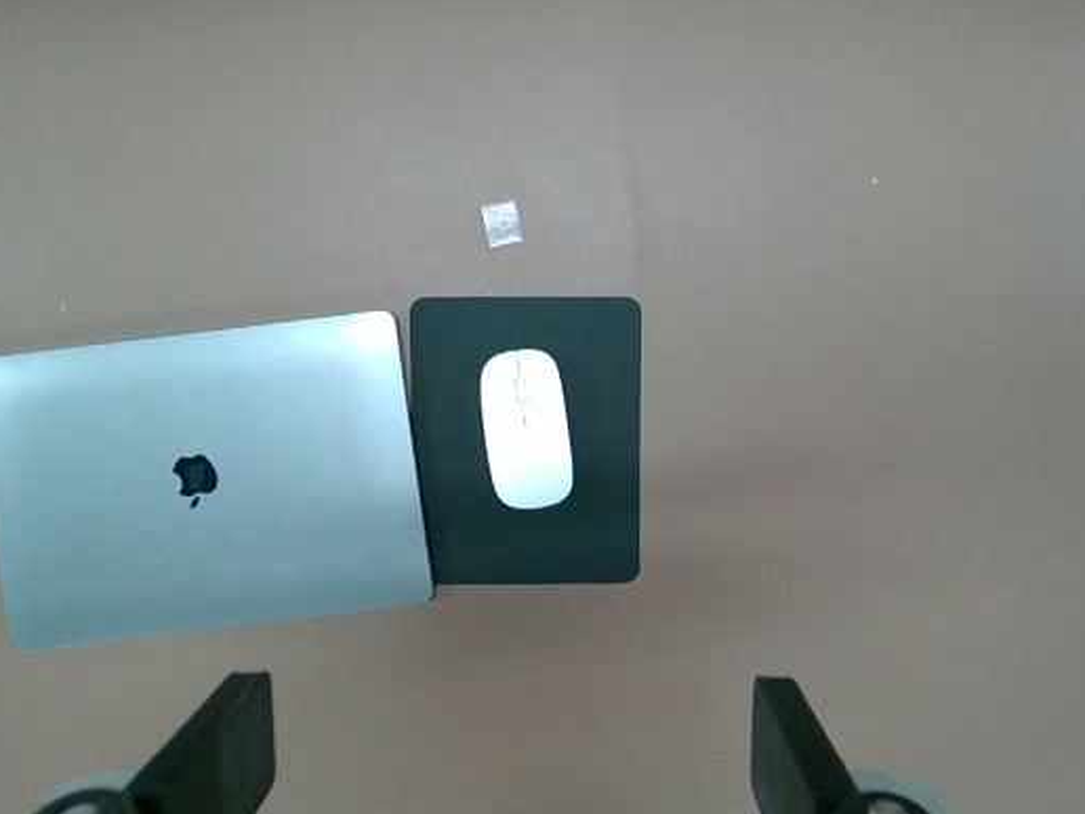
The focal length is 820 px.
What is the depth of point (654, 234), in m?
0.571
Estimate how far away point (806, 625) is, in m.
0.600
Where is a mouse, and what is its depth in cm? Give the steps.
Pixel: (524, 411)
Edge pixels: (516, 349), (536, 508)
Apparent size = sqrt((536 - 516)^2 + (508 - 349)^2) = 160 px
True size ≈ 11.1 cm
Depth = focal length * true size / apparent size = 820 * 11.1 / 160 = 56.9 cm
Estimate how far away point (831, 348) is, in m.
0.581
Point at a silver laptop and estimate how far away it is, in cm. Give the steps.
Pixel: (188, 482)
Edge pixels: (180, 334), (214, 625)
Apparent size = sqrt((214 - 180)^2 + (625 - 334)^2) = 293 px
True size ≈ 20.6 cm
Depth = focal length * true size / apparent size = 820 * 20.6 / 293 = 57.7 cm
